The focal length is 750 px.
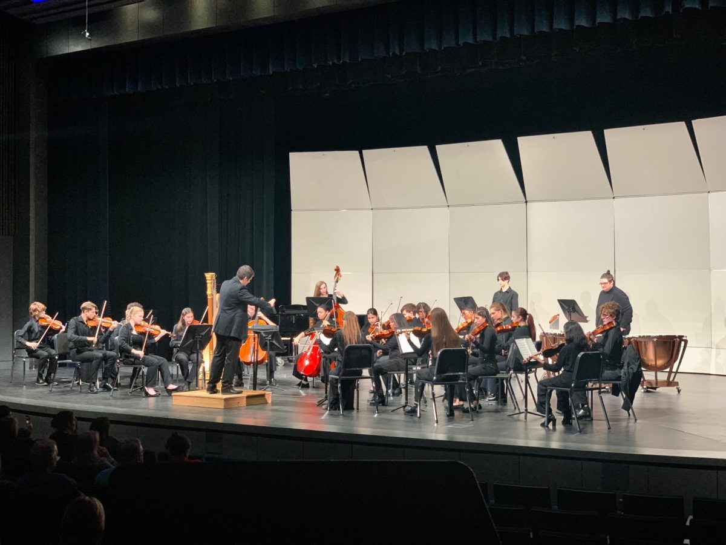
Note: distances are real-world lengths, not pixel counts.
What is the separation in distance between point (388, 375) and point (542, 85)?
17.5ft

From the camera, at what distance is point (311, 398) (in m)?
8.51

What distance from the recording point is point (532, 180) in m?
11.8

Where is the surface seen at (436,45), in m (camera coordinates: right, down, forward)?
(0.90, -2.79, 9.28)

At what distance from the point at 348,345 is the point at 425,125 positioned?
5830mm

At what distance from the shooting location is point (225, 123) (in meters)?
13.1

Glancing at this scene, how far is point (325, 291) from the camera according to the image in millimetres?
10406

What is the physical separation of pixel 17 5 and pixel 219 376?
7.48 m

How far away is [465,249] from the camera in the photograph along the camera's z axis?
12422 mm

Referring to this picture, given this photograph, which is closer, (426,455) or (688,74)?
(426,455)

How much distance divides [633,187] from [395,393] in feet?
16.6

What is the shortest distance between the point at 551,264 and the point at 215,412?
21.0 ft

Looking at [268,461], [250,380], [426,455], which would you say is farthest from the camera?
[250,380]

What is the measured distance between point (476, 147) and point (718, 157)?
3.50 m

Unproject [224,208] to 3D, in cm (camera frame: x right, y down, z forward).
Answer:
(-241, -111, 1309)

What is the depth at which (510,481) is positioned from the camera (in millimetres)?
5570

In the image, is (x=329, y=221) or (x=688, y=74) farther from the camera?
(x=329, y=221)

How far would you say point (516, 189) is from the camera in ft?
39.4

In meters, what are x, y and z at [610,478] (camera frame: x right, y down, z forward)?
(1.72, 1.43, 5.24)

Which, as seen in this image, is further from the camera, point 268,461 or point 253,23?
point 253,23

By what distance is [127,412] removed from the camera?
7.18 metres

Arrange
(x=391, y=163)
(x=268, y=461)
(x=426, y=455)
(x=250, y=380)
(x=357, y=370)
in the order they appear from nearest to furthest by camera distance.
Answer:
(x=268, y=461), (x=426, y=455), (x=357, y=370), (x=250, y=380), (x=391, y=163)

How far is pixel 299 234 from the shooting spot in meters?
13.2
